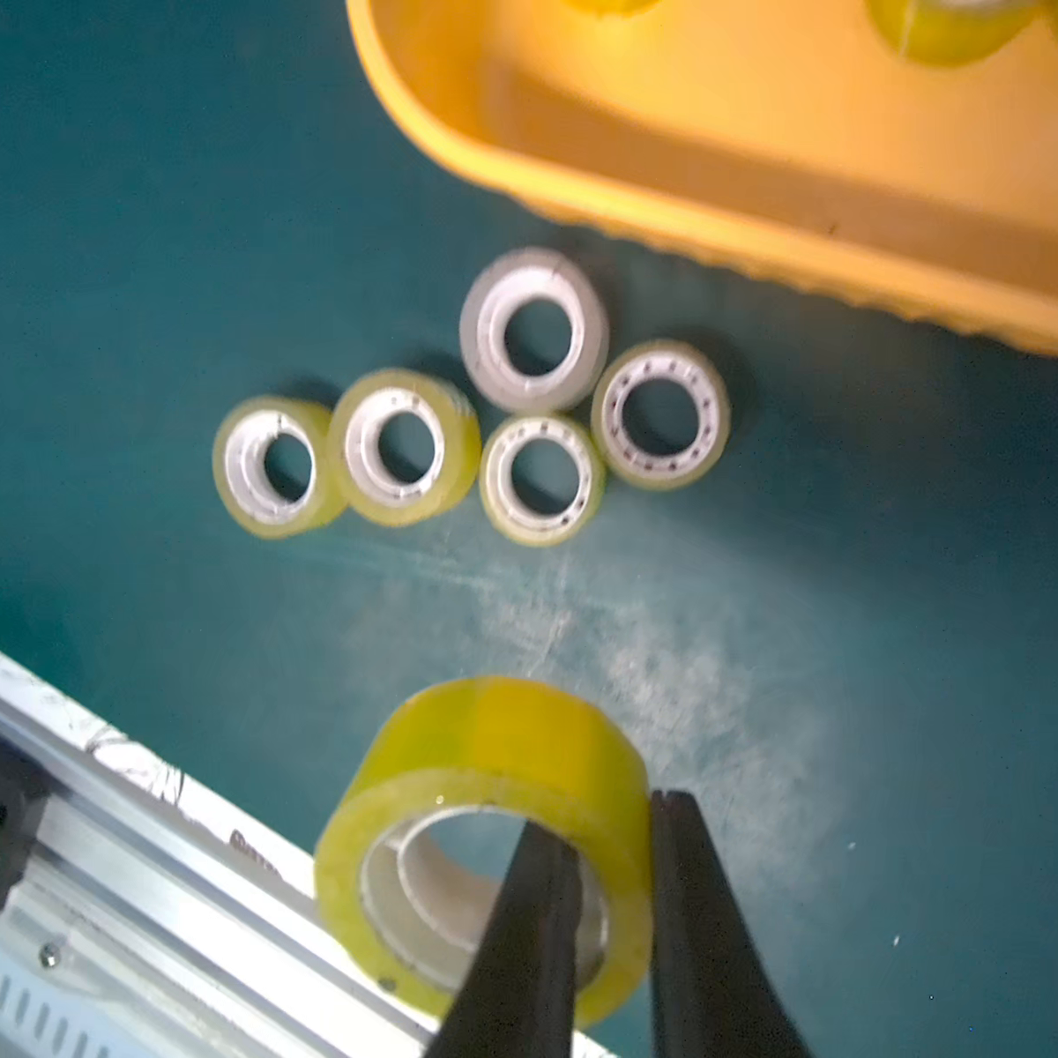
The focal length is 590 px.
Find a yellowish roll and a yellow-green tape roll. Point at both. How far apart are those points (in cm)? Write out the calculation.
Yellowish roll: pixel (262, 420), depth ≈ 20.4 cm
Yellow-green tape roll: pixel (520, 523), depth ≈ 19.4 cm
Offset across the image ≈ 9.6 cm
Depth offset = 20.4 - 19.4 = 1.0 cm
Straight-line distance = sqrt(offset across the image^2 + depth offset^2) = sqrt(9.6^2 + 1.0^2) = 9.7 cm
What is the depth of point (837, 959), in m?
0.201
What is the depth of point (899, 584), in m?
0.189
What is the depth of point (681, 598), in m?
0.200
